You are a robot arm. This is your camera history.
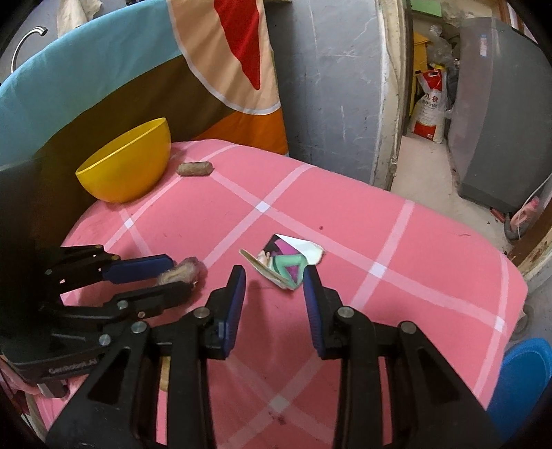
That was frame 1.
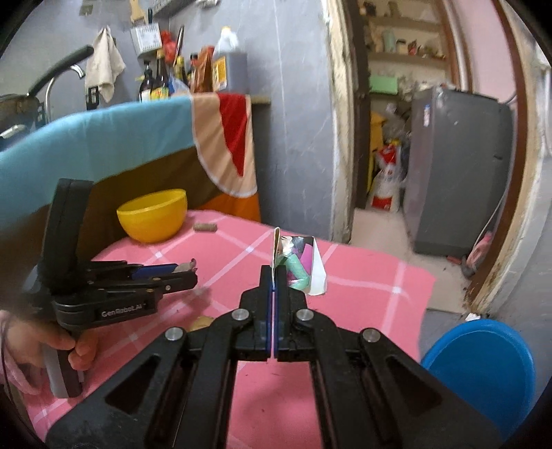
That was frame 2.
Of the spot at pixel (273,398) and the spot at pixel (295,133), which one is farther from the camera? the spot at pixel (295,133)
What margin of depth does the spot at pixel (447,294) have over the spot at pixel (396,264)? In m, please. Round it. 0.43 m
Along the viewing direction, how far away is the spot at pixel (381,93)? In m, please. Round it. 1.22 m
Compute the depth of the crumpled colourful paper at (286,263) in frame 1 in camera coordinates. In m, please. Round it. 0.14 m
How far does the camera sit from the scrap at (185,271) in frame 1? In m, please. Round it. 0.13 m
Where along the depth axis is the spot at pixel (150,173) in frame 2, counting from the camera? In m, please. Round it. 0.36 m
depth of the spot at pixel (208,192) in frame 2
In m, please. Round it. 0.50 m
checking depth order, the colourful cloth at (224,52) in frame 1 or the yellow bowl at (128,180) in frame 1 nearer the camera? the yellow bowl
